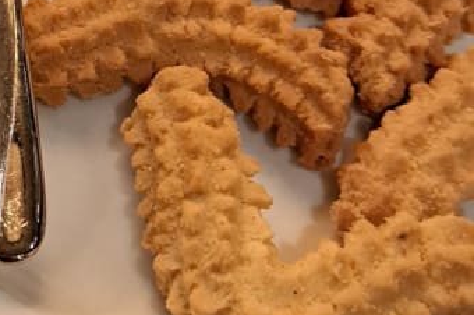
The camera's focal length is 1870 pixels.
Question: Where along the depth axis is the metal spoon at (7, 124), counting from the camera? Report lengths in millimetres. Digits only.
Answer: 399

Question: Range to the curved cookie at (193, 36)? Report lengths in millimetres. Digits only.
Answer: 420

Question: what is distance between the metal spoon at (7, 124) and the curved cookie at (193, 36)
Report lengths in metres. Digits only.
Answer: 0.050

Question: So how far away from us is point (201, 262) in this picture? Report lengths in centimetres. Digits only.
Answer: 38.3

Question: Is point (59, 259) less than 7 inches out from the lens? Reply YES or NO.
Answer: NO

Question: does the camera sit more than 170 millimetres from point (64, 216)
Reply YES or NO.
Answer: YES

